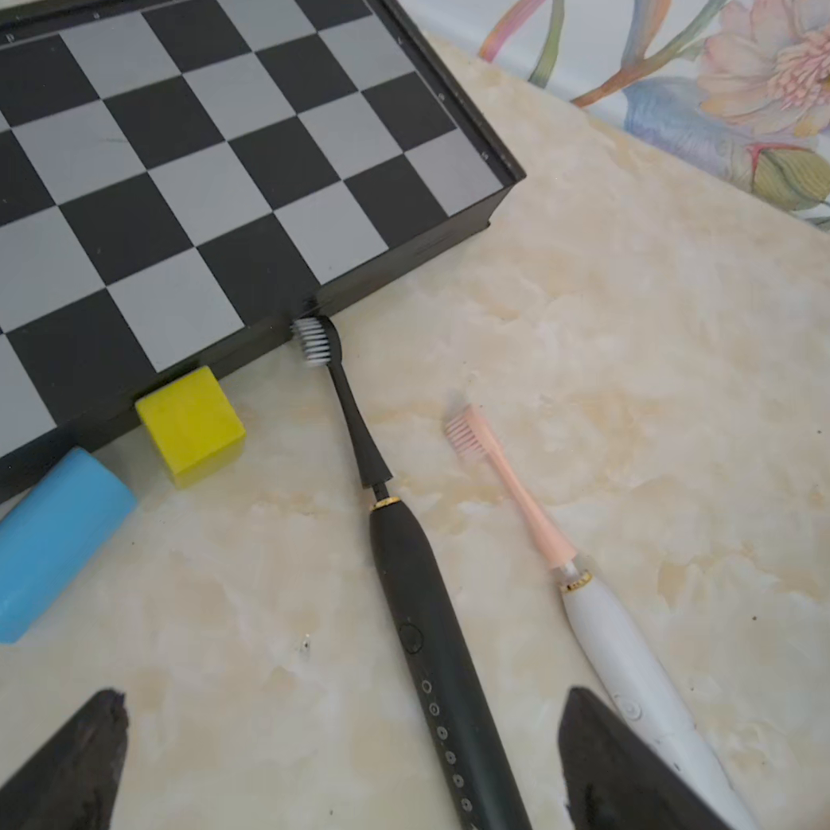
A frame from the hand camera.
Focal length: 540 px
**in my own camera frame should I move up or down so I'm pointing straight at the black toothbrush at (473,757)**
Down

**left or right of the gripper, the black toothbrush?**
Right

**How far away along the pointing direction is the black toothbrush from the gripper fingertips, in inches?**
~2.2 inches

